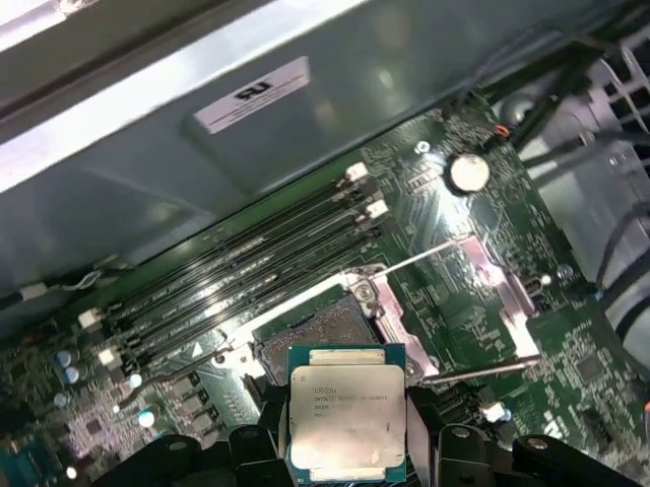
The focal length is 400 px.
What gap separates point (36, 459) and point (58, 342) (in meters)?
0.059

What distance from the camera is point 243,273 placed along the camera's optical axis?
21.0cm

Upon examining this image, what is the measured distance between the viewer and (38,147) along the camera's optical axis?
0.062 meters

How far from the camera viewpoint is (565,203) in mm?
229

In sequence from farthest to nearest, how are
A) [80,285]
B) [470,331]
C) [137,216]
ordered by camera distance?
[470,331] > [80,285] > [137,216]

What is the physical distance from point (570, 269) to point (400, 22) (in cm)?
17.2

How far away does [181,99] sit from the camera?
84 mm

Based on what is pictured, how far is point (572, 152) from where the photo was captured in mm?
230

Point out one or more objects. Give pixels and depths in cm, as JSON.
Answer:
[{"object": "cpu", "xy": [348, 410], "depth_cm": 14.9}, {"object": "open socket", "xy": [316, 335], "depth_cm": 20.7}]

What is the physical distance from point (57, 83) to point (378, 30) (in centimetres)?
7.2

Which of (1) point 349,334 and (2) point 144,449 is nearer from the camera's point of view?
(2) point 144,449

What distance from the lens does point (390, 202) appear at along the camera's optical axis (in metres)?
0.213

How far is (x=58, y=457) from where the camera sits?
20.8cm

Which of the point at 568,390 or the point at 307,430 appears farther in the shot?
the point at 568,390

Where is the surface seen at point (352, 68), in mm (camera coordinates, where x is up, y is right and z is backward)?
(52, 8, -115)

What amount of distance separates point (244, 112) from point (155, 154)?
25 mm

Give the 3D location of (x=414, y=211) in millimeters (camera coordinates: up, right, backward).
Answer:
(20, 48, -213)

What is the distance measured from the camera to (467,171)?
8.20 inches
